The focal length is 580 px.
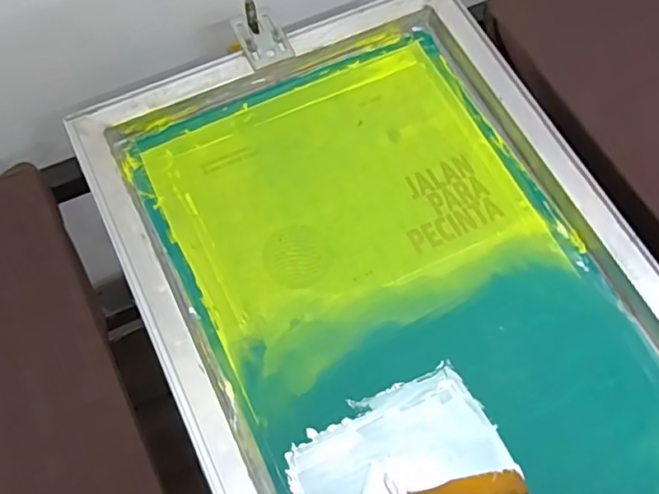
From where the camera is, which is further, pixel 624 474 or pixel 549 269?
pixel 549 269

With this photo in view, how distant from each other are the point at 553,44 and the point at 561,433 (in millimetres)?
640

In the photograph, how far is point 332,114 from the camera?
675 mm

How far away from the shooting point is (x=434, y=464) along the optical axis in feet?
1.608

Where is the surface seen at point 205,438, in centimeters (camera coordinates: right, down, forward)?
(-10.8, 16.7, 48.5)

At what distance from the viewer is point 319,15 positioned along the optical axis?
855 millimetres

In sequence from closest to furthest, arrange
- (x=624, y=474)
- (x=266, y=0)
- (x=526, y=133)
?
(x=624, y=474), (x=526, y=133), (x=266, y=0)

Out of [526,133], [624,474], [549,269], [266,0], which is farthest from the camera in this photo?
[266,0]

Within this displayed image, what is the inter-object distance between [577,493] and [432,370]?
0.551 ft

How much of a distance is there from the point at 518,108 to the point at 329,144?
207mm

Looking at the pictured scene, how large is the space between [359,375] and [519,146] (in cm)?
30.7

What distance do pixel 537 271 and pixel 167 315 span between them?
36.5 centimetres

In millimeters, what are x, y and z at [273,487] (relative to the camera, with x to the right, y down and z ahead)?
(-50, 214, 488)

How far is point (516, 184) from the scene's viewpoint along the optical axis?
0.635 meters

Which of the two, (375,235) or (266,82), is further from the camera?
(266,82)

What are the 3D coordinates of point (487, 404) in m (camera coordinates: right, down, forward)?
(0.148, 0.149, 0.525)

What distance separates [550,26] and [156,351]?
759mm

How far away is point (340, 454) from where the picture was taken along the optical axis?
0.501m

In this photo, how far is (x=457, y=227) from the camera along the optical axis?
0.609 meters

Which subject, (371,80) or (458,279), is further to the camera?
(371,80)

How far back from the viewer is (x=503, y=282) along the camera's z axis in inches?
22.71

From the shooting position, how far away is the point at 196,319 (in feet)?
1.859

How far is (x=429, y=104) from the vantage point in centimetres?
69.0
